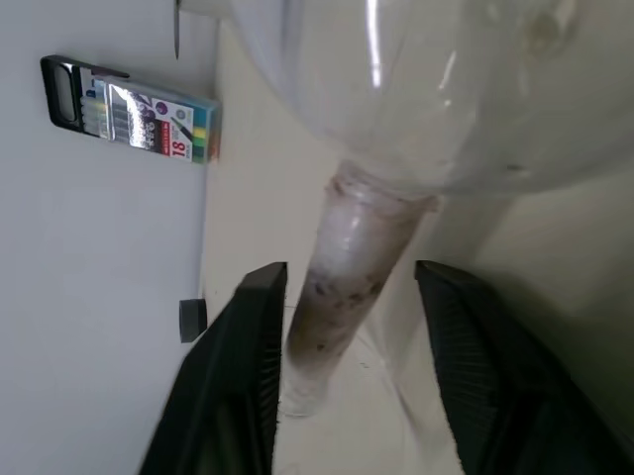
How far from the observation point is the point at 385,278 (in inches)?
3.51

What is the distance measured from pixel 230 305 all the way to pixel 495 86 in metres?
0.062

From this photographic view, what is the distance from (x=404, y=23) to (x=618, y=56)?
3.5 centimetres

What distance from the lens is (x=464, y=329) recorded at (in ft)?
0.229

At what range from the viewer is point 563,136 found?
0.071 metres

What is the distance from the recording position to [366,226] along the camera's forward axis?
0.078 metres

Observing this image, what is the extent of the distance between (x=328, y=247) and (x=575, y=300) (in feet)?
0.160

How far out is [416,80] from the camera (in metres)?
0.068

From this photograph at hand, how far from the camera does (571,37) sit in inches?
2.51

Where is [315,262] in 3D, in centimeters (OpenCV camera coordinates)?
(0.1, 0.6, 9.3)

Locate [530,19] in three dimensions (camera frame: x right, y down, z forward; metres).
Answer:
(0.036, -0.037, 0.065)

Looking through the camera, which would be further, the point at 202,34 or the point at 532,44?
the point at 202,34

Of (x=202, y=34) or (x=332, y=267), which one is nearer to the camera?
(x=332, y=267)

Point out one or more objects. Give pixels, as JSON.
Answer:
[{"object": "bowl", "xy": [446, 89]}]

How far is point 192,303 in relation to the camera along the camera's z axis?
58.7 cm

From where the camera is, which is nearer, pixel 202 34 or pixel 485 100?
pixel 485 100

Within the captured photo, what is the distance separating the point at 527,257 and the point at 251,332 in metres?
0.055

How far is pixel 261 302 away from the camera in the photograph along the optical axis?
7.1 cm
